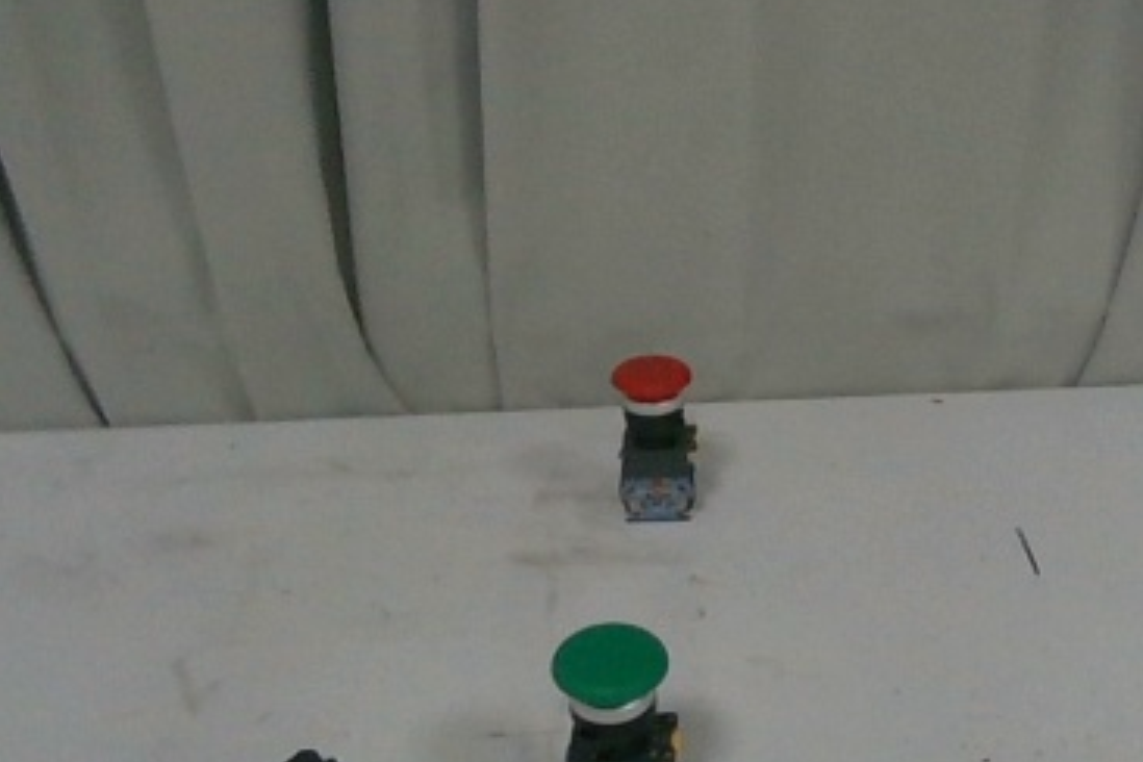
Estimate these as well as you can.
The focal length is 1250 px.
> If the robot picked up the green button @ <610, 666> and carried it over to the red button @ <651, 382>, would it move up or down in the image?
up
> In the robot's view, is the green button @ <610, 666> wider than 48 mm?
nope
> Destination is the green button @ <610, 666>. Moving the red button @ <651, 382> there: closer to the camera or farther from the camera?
closer
